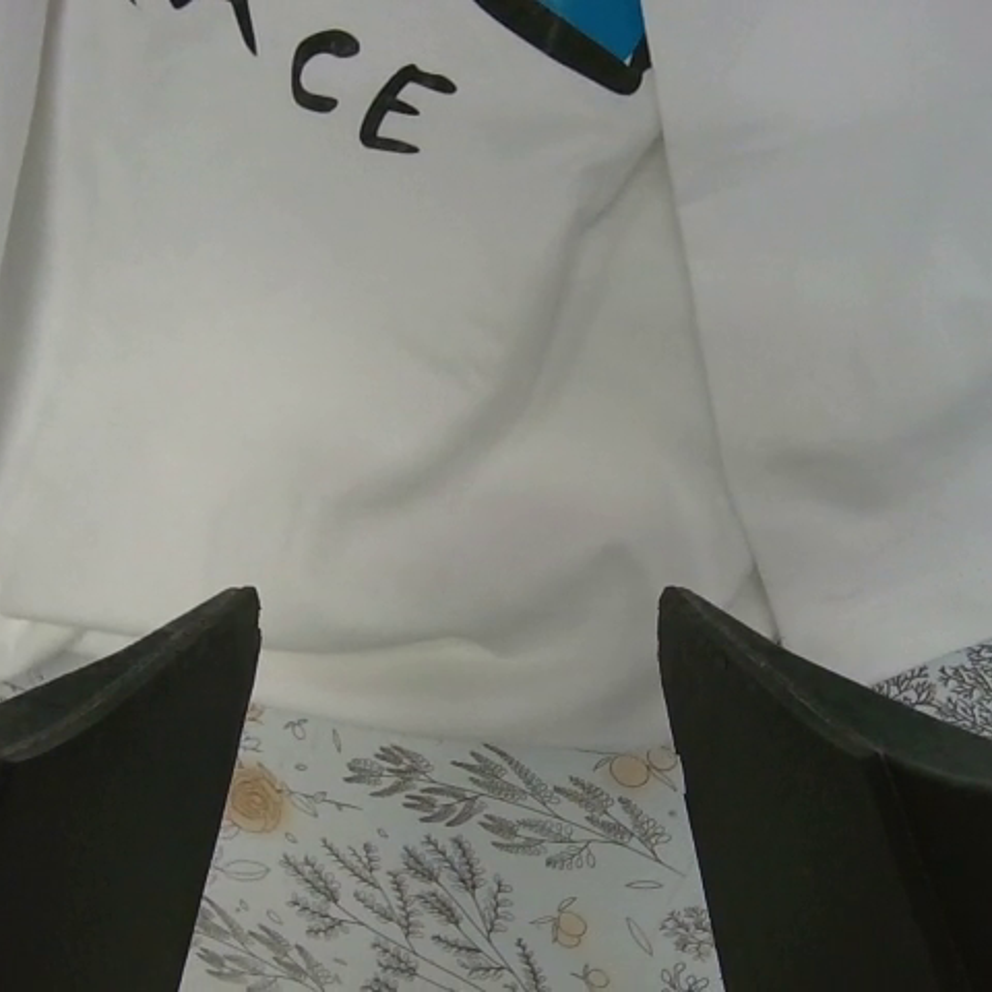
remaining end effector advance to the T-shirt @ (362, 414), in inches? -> 4 in.
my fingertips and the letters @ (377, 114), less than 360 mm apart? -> Yes.
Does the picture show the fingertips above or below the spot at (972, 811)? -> Above.
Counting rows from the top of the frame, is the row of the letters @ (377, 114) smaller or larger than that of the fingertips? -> Smaller.
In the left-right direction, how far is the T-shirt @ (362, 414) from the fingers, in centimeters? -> 3 cm left.
